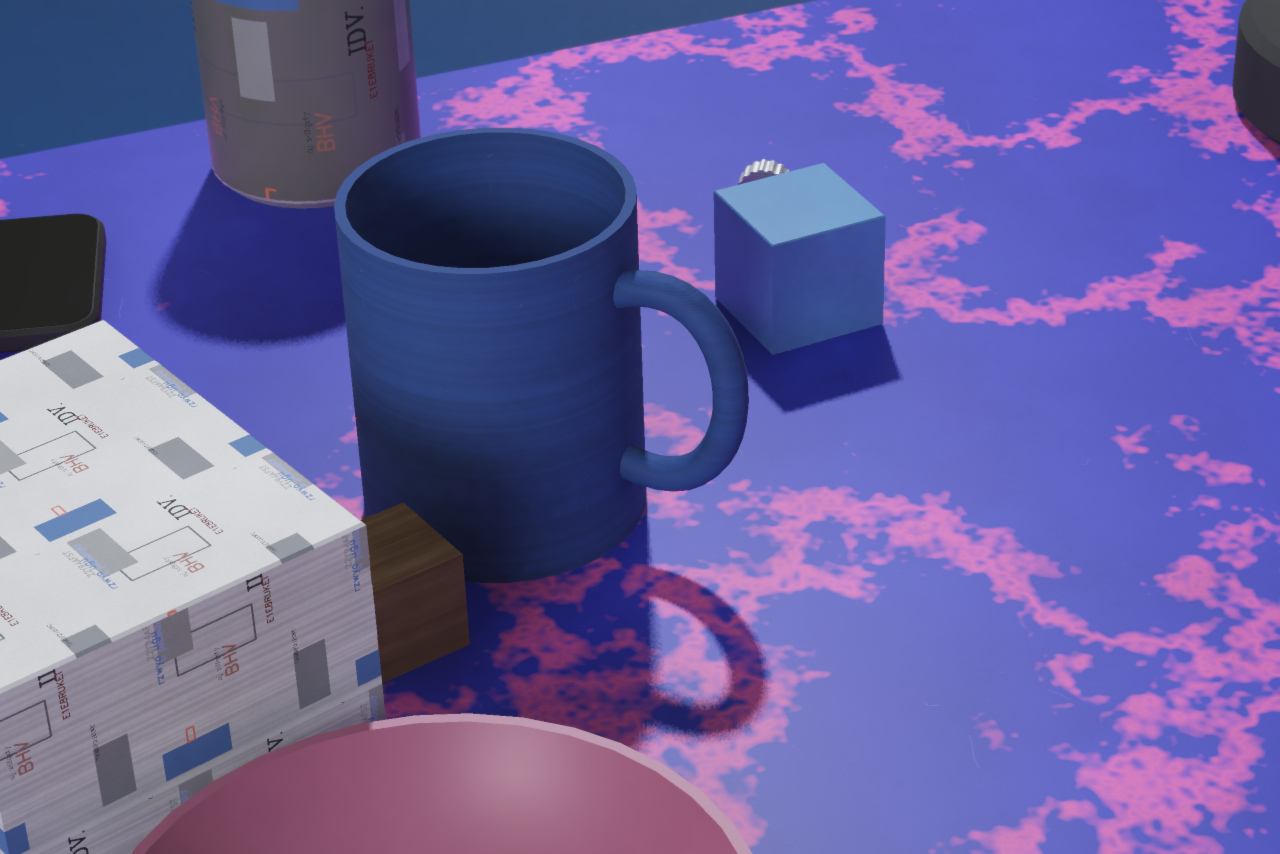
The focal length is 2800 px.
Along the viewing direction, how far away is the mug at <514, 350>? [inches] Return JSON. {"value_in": 29.1}
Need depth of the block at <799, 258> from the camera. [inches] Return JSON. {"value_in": 33.9}
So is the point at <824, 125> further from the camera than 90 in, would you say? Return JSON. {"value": false}
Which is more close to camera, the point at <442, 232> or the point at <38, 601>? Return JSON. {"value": "point at <38, 601>"}
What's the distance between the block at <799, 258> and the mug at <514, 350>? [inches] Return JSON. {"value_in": 5.9}
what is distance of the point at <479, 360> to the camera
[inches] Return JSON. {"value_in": 29.2}
